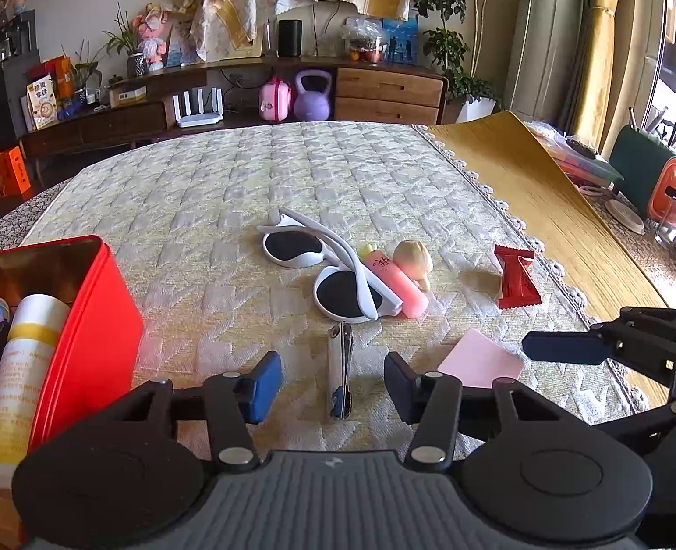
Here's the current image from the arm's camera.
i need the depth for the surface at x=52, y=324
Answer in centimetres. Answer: 12 cm.
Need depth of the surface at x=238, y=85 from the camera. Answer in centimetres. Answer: The depth is 155 cm.
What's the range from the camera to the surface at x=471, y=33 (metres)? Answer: About 1.21 m from the camera.
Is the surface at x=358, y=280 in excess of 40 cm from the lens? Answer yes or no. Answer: no
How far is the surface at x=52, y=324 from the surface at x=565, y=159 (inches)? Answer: Around 25 in, point to point.
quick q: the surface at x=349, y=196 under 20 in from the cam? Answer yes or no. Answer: yes
